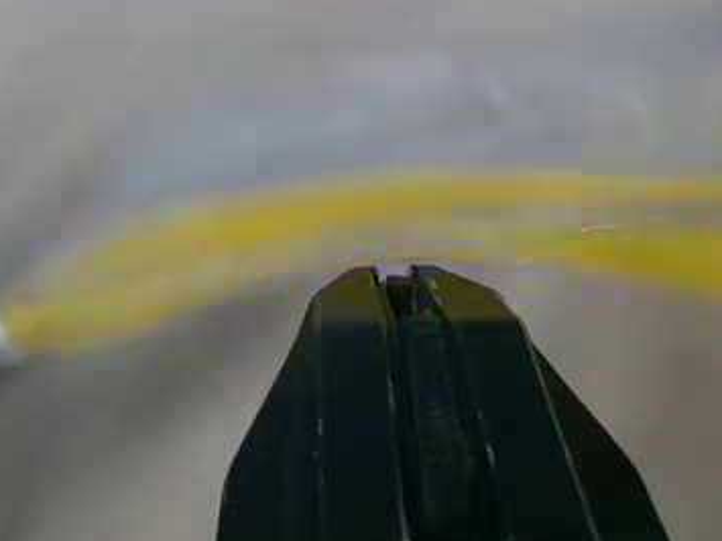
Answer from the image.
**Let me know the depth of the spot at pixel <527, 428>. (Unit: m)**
0.07 meters

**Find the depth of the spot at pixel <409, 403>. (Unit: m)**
0.07 meters

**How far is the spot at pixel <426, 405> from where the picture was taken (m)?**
0.07 meters

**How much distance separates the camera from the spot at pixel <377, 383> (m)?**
0.07 meters

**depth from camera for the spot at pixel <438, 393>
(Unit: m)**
0.07 meters

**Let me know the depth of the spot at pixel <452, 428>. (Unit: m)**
0.07 meters

